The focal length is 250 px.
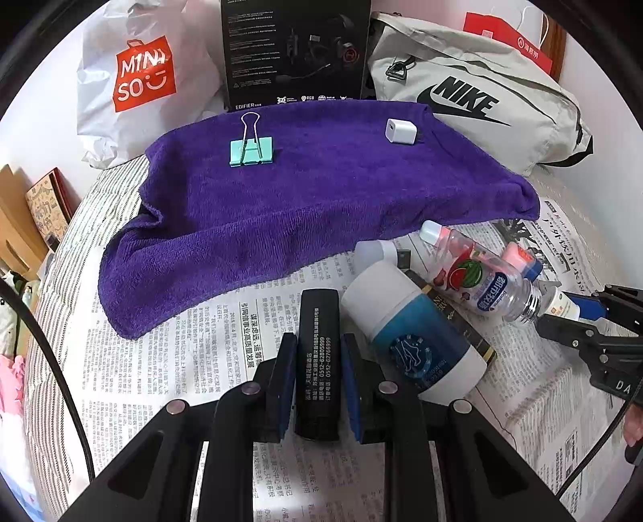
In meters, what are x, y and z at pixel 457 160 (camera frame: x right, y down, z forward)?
(0.163, -0.138, 0.229)

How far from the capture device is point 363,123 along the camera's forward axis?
0.265 m

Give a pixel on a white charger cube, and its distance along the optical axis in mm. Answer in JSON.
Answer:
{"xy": [401, 131], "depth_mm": 231}

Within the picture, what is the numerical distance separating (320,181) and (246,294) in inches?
4.51

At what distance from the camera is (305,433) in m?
0.092

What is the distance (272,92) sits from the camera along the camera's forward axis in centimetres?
28.6

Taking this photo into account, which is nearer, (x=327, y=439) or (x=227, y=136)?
(x=327, y=439)

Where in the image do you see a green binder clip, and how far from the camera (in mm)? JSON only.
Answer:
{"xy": [252, 151], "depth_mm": 204}

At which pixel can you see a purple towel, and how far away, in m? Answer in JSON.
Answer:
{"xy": [312, 193], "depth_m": 0.185}

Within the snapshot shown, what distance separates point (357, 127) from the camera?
0.262 meters

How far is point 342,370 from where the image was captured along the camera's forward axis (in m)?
0.106

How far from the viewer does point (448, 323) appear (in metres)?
0.097

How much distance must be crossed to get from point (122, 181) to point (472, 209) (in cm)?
37.9

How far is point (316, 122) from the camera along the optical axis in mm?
254

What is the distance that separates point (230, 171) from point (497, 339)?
0.832 feet

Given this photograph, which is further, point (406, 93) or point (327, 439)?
point (406, 93)

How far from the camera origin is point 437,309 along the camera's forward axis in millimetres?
103

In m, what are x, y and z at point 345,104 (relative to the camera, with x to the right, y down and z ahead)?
(0.035, -0.217, 0.251)

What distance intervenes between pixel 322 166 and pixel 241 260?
12.9 centimetres

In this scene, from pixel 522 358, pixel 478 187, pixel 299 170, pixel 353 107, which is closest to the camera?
pixel 522 358
